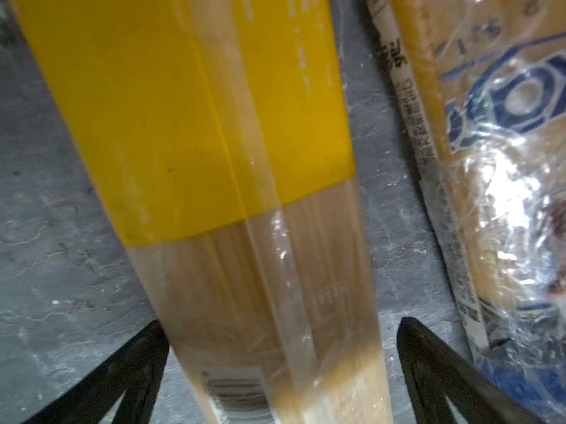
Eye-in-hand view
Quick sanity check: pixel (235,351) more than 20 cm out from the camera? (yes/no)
no

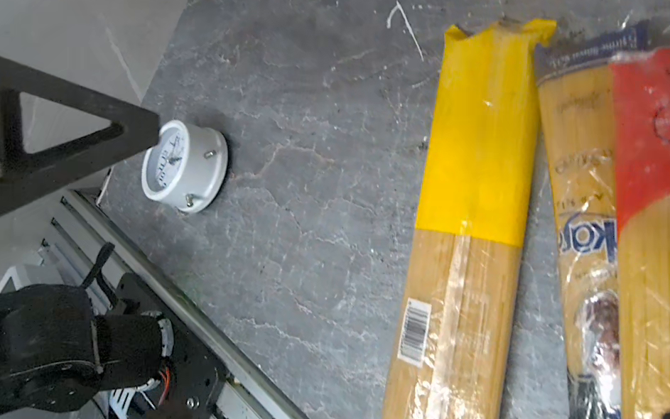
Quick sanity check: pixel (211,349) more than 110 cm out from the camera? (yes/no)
no

